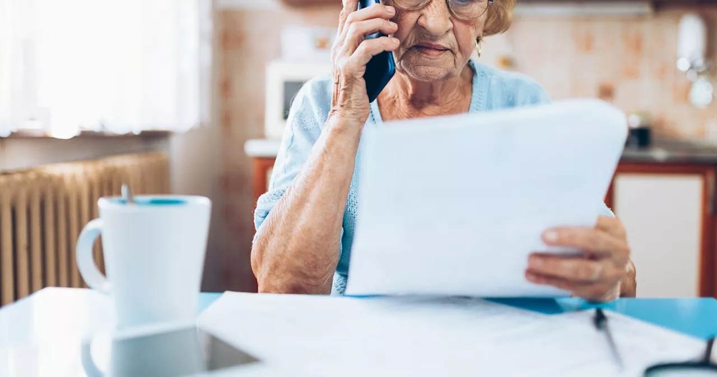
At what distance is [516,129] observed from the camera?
0.54m

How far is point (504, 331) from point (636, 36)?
9.51 feet

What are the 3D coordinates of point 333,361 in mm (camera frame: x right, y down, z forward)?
(-21, 144, 523)

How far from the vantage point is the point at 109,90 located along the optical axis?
189 centimetres

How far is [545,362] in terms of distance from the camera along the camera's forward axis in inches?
21.0

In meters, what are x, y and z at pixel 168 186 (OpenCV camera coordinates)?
(-0.77, -0.01, 2.55)

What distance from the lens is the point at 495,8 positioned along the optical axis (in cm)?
115

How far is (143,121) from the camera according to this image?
2.16 meters

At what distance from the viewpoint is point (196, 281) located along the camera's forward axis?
61 cm

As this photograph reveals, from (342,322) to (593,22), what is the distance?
9.53ft

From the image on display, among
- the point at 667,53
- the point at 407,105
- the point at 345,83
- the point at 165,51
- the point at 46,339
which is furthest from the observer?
the point at 667,53

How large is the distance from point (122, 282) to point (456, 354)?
31 centimetres

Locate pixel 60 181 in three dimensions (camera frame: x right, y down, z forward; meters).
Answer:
(-0.78, -0.02, 1.63)

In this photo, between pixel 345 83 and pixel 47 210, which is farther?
pixel 47 210

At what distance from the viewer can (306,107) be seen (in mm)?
1153

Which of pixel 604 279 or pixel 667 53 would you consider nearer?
pixel 604 279

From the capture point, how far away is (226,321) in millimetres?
626

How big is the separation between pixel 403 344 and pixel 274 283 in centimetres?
36

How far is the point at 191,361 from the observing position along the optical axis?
0.54 metres

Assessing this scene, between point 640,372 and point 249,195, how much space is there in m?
2.86

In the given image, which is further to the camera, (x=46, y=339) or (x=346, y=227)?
(x=346, y=227)

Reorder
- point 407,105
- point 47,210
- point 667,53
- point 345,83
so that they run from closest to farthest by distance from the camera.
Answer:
point 345,83 < point 407,105 < point 47,210 < point 667,53

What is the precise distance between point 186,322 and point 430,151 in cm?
29
